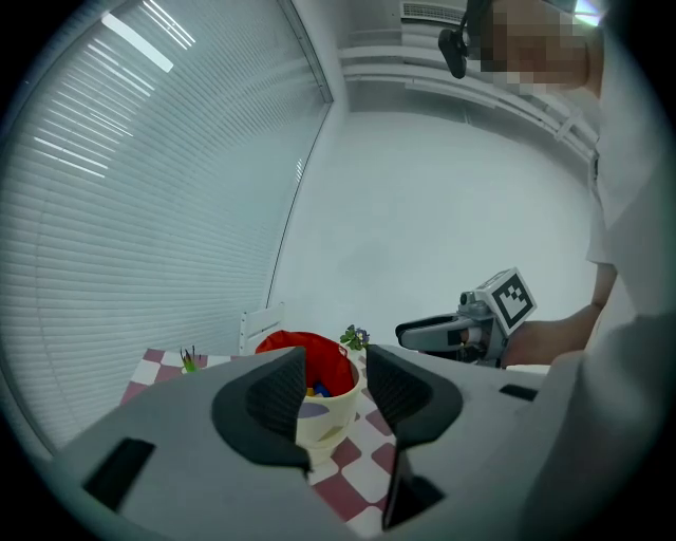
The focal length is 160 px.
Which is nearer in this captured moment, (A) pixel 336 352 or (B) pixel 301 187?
(A) pixel 336 352

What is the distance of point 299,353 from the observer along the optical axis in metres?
0.101

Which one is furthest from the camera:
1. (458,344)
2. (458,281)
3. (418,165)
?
(418,165)

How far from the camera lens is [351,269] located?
986 millimetres

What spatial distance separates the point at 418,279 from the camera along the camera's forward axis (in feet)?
2.900

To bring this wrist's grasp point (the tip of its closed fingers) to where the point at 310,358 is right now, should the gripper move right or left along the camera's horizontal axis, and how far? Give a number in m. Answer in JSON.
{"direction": "left", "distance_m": 0.071}

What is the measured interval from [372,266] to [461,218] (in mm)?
665

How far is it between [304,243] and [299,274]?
0.693ft

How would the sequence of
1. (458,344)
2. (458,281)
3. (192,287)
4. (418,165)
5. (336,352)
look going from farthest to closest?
(418,165) > (458,281) > (192,287) > (336,352) > (458,344)

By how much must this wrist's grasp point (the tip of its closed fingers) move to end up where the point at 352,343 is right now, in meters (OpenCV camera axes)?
(0.041, 0.236, 0.477)

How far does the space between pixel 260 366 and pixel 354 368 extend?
0.834 feet

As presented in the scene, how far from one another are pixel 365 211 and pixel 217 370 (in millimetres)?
1058

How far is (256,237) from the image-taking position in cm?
67.4

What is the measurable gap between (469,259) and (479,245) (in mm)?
119

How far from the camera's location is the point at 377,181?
3.287 ft

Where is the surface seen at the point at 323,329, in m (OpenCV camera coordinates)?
(-0.102, 0.379, 0.977)

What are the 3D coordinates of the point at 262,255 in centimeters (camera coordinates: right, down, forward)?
(-38.0, -7.3, 73.7)

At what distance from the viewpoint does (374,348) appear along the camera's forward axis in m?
0.105

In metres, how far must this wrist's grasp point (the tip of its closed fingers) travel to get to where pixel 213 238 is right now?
0.610

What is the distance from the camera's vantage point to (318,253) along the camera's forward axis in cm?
104.4

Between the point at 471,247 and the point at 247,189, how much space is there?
1.236 m

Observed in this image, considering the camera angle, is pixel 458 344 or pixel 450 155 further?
pixel 450 155

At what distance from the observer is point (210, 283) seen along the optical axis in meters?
0.498

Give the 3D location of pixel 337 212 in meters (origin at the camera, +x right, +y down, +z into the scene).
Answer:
(-0.015, -0.386, 1.041)

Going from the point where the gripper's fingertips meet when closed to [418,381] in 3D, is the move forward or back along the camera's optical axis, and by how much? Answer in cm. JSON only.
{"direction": "back", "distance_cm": 4.8}

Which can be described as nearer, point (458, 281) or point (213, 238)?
point (213, 238)

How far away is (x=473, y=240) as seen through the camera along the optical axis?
0.816 metres
